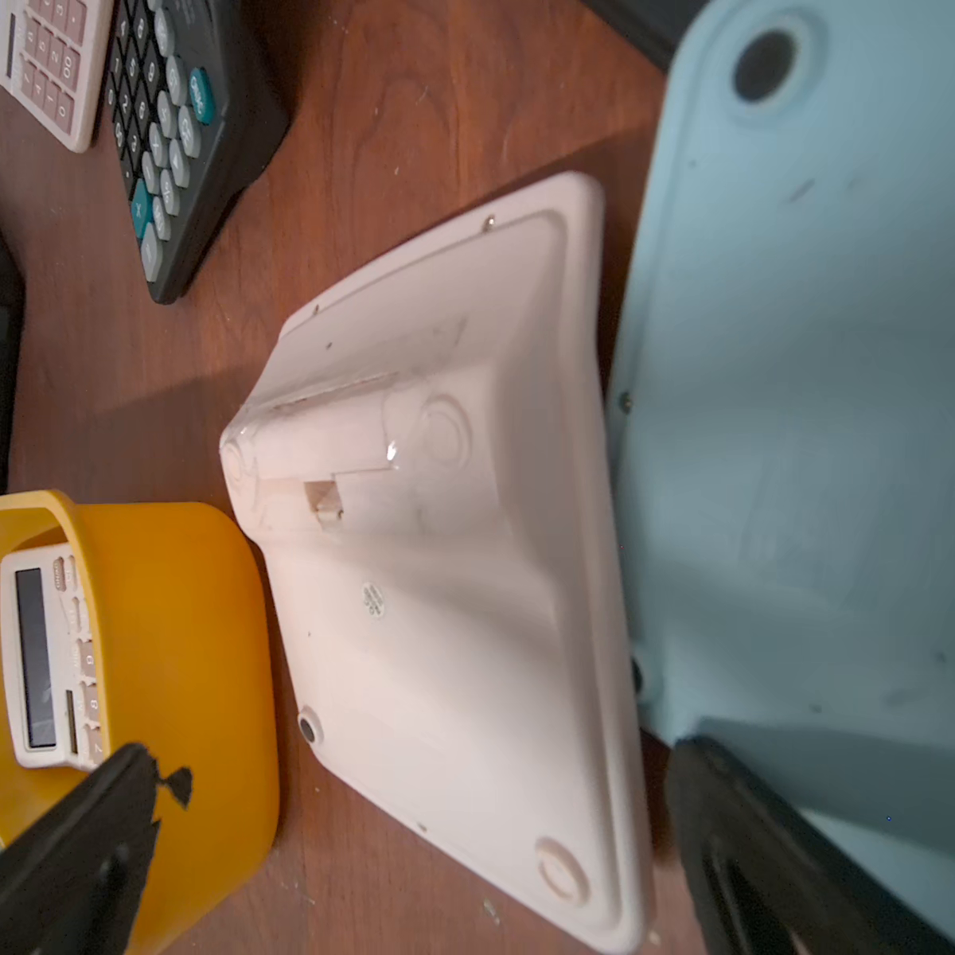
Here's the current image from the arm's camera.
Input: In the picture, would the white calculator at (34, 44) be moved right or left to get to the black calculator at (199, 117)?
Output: Right.
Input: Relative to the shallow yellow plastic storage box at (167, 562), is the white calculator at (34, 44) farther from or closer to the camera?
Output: Farther.
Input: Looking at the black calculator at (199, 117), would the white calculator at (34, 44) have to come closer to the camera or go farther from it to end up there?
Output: Closer.
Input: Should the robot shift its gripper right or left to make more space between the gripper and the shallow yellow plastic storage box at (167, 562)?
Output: Right.
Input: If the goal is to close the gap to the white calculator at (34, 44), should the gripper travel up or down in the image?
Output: Up.
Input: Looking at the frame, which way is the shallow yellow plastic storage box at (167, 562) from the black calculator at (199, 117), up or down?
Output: Down.
